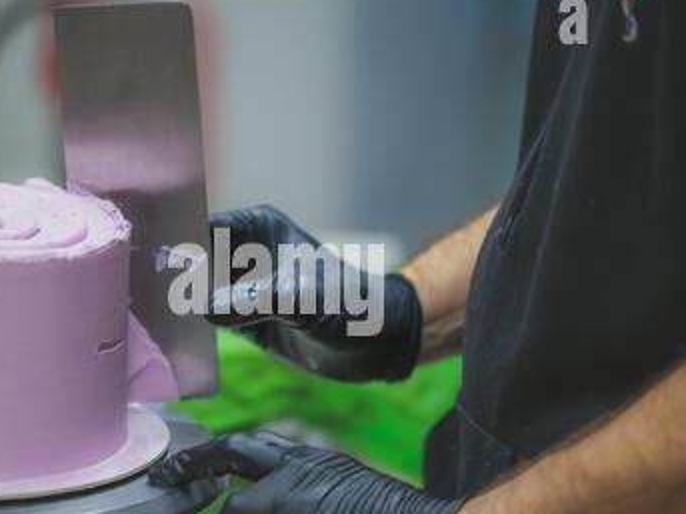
In this photo, does the metal bench scraper lie less than 0.7 m from the point the shot was taken from? True or false? Answer: False.
Would the black latex glove near column 315, row 513 be more than 0.71 m from the camera in this shot? True or false? Answer: True.
what's the real distance the black latex glove near column 315, row 513 to the metal bench scraper near column 141, row 153 Answer: 0.25 m or so.
How far is the point at column 273, row 219 from the point at column 513, row 287? Answer: Just about 0.20 m.
What is the depth value of the point at column 273, row 219? Answer: Maybe 1.33 m.
Guess how far the point at column 503, row 253 is from the lens. Answer: I'd estimate 1.21 m.
The point at column 91, row 229 — depth? Answer: The point at column 91, row 229 sits about 1.16 m away.
How far back from the lens is the point at column 513, row 287? Answer: The depth is 1.20 m.
